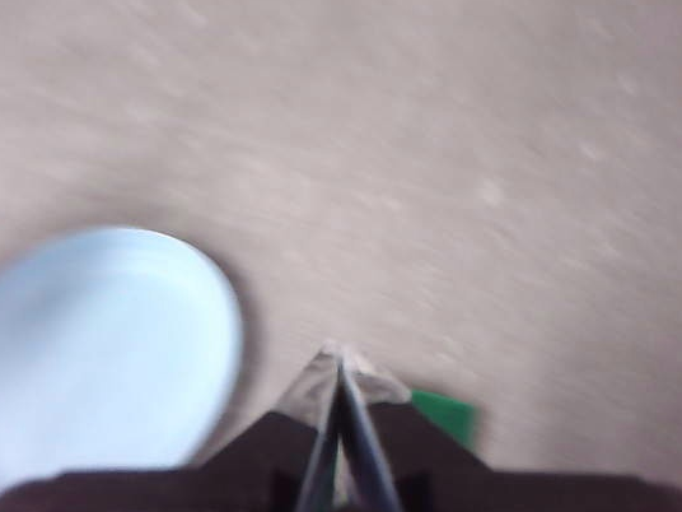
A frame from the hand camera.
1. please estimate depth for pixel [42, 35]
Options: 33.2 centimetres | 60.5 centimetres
60.5 centimetres
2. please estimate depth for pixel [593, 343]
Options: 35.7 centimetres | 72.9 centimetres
35.7 centimetres
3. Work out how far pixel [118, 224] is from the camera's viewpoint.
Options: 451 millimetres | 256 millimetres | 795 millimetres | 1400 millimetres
451 millimetres
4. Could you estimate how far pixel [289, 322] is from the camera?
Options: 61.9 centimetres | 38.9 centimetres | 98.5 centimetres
38.9 centimetres
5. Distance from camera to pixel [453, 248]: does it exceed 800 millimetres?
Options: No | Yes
No
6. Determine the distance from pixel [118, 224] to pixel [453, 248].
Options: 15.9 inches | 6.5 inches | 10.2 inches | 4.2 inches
10.2 inches
